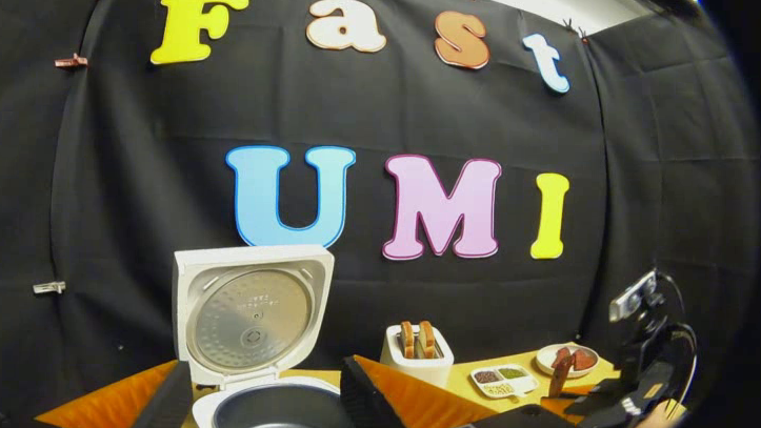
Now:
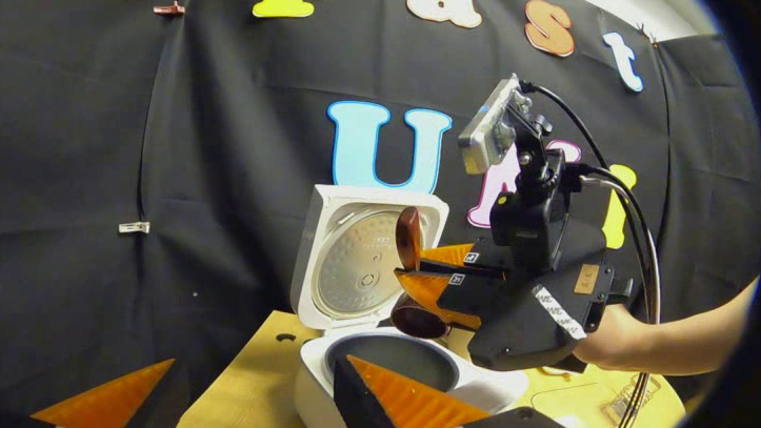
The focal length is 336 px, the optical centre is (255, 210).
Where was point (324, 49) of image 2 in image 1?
[221, 94]
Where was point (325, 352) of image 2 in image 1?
[216, 409]
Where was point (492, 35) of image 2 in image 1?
[397, 56]
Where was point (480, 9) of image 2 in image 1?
[385, 31]
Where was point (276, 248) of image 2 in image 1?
hidden
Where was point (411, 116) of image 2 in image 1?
[312, 155]
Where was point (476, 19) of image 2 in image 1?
[380, 42]
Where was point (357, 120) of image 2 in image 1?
[256, 165]
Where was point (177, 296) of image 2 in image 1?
[102, 350]
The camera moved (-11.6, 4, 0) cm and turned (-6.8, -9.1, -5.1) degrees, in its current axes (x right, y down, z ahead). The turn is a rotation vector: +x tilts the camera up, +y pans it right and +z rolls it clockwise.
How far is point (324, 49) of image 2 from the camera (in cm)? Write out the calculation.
In image 1: (221, 94)
Lens distortion: too large to triangulate
Estimated depth ≈ 82.8 cm
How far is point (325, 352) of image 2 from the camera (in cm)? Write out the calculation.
In image 1: (216, 409)
Lens distortion: too large to triangulate
Estimated depth ≈ 43.1 cm
